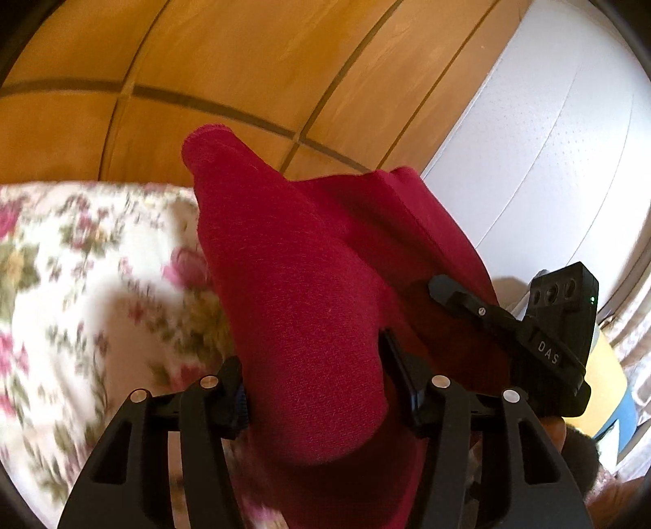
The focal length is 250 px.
depth to the surface at (341, 381): 0.07 metres
the surface at (530, 269) camera distance: 0.83 metres
Euclidean distance the surface at (175, 237) to the surface at (218, 107): 0.25 metres
the surface at (370, 150) camera distance: 0.69 metres
